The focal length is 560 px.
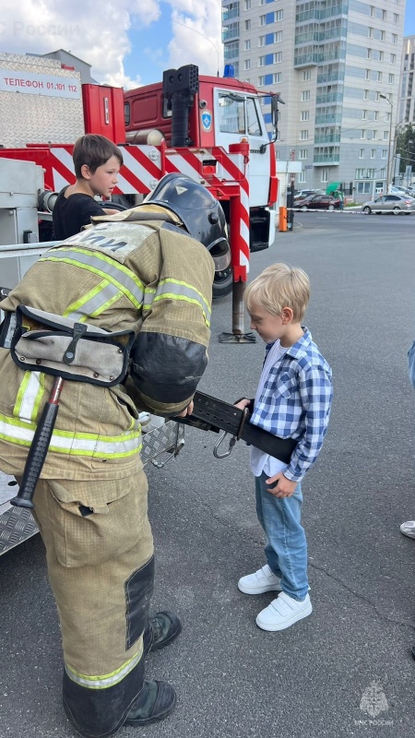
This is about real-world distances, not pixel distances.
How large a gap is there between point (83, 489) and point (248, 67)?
8105 cm

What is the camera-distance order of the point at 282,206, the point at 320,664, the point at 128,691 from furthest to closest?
1. the point at 282,206
2. the point at 320,664
3. the point at 128,691

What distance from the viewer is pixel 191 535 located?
288 centimetres

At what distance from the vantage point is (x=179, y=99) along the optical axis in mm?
8250

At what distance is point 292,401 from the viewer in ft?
6.75

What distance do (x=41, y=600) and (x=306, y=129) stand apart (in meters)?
75.0

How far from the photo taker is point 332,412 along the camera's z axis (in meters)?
4.33

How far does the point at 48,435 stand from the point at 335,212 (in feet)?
134

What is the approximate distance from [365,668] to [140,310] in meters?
1.61

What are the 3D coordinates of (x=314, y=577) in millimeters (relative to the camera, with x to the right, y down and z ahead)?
(490, 956, 2572)

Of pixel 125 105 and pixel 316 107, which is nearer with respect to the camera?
pixel 125 105

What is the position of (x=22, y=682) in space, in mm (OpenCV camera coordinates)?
(-680, 1151, 2057)

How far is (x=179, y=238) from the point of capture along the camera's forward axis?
1.49 m

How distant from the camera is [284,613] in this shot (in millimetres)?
2287

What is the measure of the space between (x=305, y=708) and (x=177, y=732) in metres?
0.45

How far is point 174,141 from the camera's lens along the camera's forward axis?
27.7 feet

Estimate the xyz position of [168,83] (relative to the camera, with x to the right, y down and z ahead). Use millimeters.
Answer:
(-587, -4276, 8383)

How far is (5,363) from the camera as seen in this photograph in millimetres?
1510

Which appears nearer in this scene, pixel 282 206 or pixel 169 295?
pixel 169 295

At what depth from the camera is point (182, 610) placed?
94.4 inches

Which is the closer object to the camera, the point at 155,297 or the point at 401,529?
the point at 155,297

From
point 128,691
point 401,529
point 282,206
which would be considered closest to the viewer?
point 128,691

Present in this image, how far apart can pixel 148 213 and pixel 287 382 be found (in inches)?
31.5
